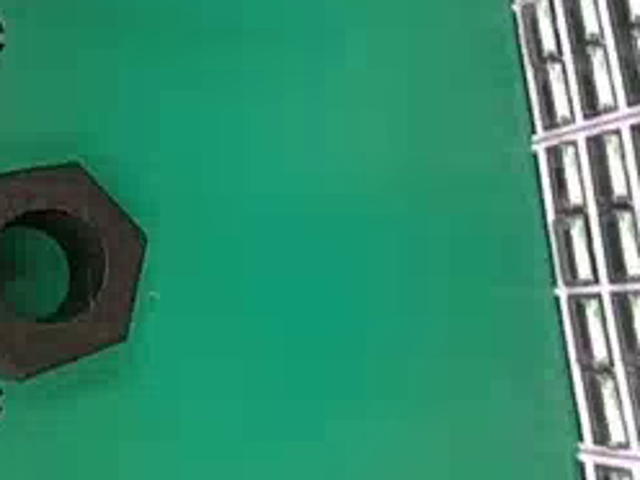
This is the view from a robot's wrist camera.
What's the distance from my viewpoint to the spot at pixel <385, 189>, in centimetres? Round it.
=> About 46 cm.
Is the spot at pixel <403, 14> more remote from the camera than the spot at pixel <579, 9>? Write 1 for yes and 0 for no.
=> 0
What distance separates the spot at pixel <362, 414> from the camera, in centimetres? Round it.
=> The depth is 41 cm.
What is the depth value of the spot at pixel <375, 437>, in centimetres? Round it.
=> Looks like 42 cm.
please estimate depth for the spot at pixel <566, 344>
In centimetres, please. Round it.
=> The camera is 62 cm from the spot at pixel <566, 344>.
What is the distance between the camera and the spot at pixel <385, 76>, in centimetres? Round it.
=> The spot at pixel <385, 76> sits about 48 cm away.
